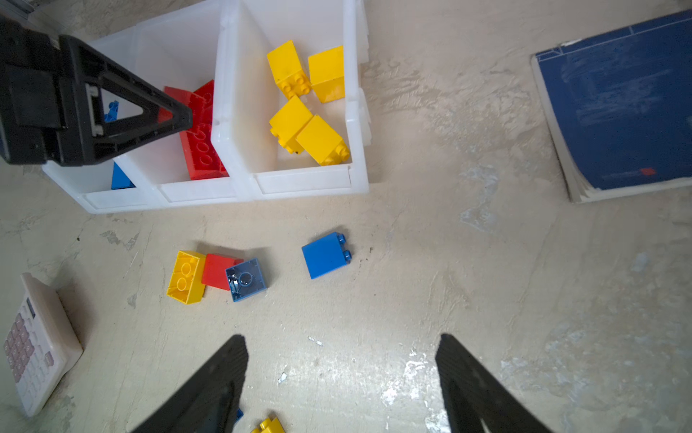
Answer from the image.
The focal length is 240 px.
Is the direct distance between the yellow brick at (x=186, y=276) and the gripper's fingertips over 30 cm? no
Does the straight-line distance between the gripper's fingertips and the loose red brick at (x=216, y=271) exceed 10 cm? yes
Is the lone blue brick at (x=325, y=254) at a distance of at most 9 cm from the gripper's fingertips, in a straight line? no
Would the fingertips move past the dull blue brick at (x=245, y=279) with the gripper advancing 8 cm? no
